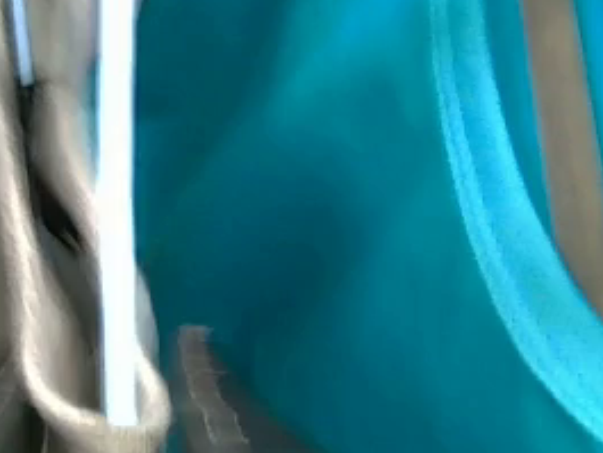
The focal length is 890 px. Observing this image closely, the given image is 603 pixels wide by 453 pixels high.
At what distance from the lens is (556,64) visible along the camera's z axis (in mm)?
176

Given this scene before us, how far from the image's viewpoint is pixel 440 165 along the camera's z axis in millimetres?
201

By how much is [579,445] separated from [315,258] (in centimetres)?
12.4

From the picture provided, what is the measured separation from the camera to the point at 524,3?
0.185 metres

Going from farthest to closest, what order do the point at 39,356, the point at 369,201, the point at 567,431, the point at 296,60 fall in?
the point at 296,60, the point at 369,201, the point at 567,431, the point at 39,356

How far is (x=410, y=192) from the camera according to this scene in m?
0.214

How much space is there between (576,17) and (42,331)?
11.3cm

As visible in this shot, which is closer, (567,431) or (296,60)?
(567,431)

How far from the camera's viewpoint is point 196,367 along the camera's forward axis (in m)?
0.120

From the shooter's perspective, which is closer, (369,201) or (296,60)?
(369,201)

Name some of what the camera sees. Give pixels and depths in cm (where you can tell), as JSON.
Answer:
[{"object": "teal garment", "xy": [333, 144], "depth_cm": 24.9}, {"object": "hanger", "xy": [112, 30]}]

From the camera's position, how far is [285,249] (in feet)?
0.930

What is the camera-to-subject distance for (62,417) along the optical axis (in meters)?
0.106

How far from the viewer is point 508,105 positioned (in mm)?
187

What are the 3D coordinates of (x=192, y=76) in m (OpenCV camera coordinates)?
(-0.045, -0.061, 0.363)

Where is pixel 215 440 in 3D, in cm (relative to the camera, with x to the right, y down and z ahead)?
(-0.9, 2.3, 9.4)

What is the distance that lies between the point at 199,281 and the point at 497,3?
19.3 centimetres

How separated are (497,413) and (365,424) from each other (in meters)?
0.070
